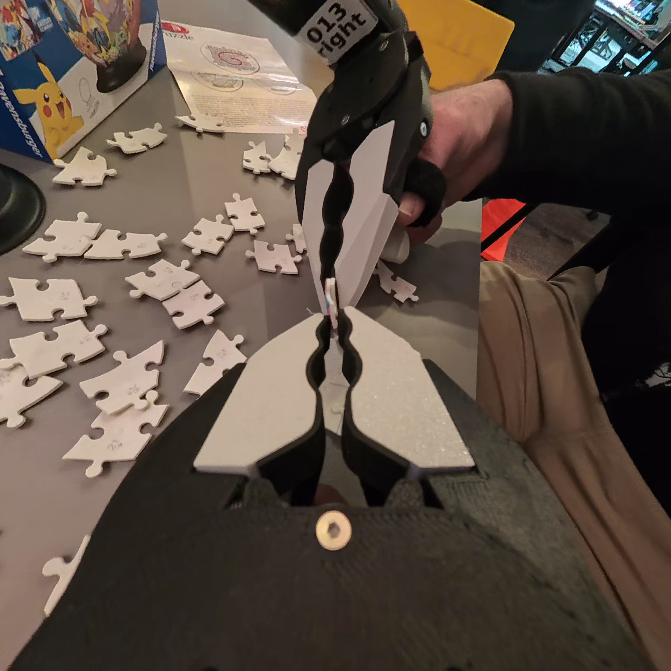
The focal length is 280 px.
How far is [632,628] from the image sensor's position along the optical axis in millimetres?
187

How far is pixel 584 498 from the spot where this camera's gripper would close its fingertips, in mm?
276

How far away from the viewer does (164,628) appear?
39mm

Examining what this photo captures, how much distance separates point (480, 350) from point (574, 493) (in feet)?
0.476

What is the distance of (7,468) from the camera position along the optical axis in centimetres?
11.9

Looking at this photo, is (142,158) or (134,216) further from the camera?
(142,158)

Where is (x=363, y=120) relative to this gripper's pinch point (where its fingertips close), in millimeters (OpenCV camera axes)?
(15, -111, 15)

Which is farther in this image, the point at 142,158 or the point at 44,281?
the point at 142,158

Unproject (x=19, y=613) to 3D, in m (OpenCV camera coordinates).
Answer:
(-0.115, 0.102, 0.103)

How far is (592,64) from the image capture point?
3.296 metres

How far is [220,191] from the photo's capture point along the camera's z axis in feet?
0.756

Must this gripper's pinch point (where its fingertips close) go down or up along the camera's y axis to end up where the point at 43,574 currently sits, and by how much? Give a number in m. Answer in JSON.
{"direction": "down", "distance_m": 0.101}

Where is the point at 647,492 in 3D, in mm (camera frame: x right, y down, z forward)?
(242, 122, 218)

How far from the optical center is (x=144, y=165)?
0.220 metres

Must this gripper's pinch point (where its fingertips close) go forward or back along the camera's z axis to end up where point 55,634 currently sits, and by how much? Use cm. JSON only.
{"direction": "back", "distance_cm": 10.2}

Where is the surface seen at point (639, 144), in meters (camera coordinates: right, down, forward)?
(0.236, -0.149, 0.219)

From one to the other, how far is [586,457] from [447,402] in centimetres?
27.1

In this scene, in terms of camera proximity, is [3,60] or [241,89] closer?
[3,60]

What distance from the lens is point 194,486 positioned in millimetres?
59

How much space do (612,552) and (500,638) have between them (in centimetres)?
28.0

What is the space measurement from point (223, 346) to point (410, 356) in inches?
4.63

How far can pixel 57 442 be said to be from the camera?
0.128 metres

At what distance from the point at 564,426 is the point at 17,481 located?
0.384 m

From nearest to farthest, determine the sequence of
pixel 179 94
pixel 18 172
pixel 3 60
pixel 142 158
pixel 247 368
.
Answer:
pixel 247 368 → pixel 3 60 → pixel 18 172 → pixel 142 158 → pixel 179 94

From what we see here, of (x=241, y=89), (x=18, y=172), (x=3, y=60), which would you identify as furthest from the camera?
(x=241, y=89)

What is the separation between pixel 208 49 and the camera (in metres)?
0.326

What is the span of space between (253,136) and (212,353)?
234 mm
